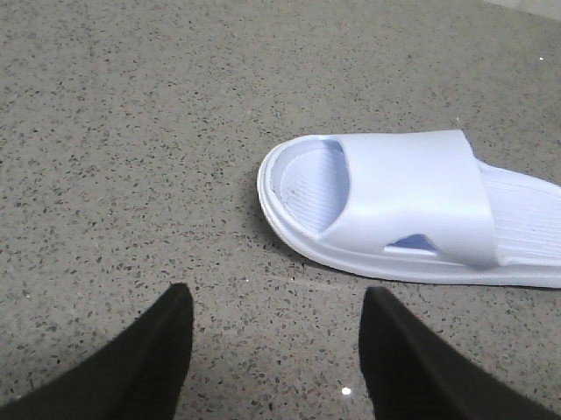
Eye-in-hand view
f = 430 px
Question: The gripper needs to line up with the slipper at (406, 207); what side-to-side move does that take (centimetres)?
Answer: right by 6.9

Question: How far off is the slipper at (406, 207) from whoever took this picture (centimetres)?
Answer: 23.1

